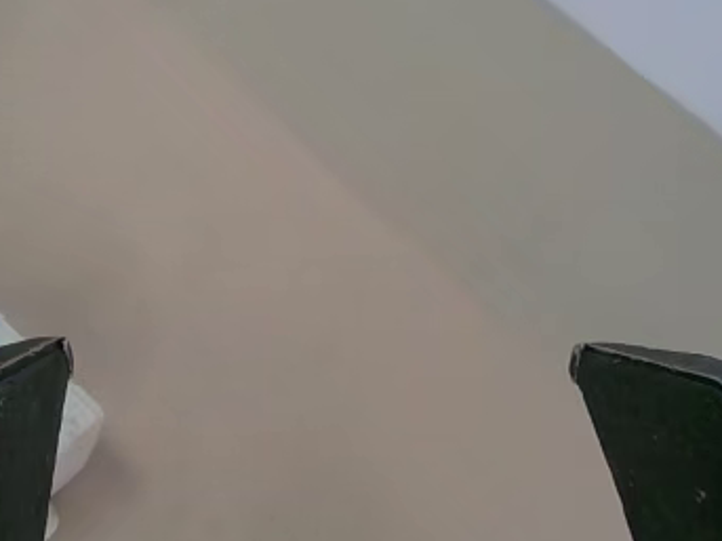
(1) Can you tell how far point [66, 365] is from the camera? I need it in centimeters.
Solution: Approximately 10.5 cm
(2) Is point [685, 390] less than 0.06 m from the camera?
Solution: Nope
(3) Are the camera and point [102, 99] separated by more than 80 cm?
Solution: Nope
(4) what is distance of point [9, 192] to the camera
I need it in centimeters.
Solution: Approximately 30.6 cm
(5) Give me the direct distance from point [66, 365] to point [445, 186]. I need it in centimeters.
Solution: Approximately 36.3 cm
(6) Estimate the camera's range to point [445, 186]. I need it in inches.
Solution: Approximately 17.9 in
